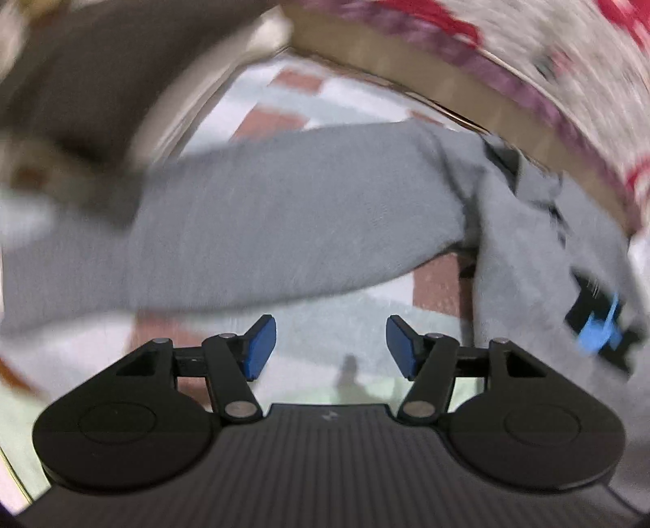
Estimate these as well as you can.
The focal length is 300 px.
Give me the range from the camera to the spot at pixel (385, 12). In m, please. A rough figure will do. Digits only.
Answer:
0.36
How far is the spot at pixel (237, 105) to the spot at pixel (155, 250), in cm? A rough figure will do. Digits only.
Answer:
22
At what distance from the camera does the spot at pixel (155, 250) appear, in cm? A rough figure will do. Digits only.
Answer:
21
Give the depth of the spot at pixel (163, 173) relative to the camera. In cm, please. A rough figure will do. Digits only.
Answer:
24
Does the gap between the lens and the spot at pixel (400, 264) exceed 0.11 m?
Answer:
Yes
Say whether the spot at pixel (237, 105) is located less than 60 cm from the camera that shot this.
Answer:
Yes
